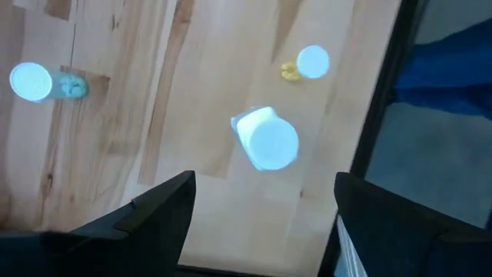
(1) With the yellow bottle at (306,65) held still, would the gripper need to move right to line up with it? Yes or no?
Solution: Yes
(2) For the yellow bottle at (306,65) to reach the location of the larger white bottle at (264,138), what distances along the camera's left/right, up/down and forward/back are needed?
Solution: 3.4 centimetres left, 5.9 centimetres down and 2.2 centimetres back
